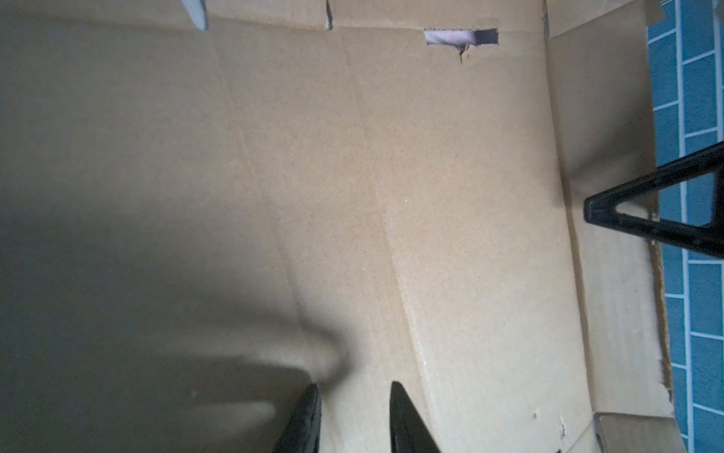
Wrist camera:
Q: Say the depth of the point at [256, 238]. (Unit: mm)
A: around 90 mm
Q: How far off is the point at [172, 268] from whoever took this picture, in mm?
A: around 77 mm
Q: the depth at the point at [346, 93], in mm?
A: around 112 mm
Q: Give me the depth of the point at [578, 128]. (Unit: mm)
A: around 191 mm
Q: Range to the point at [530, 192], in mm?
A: around 188 mm
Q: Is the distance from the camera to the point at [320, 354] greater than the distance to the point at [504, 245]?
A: no
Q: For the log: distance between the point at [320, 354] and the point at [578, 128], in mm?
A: around 238 mm
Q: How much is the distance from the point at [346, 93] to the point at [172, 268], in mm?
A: around 94 mm
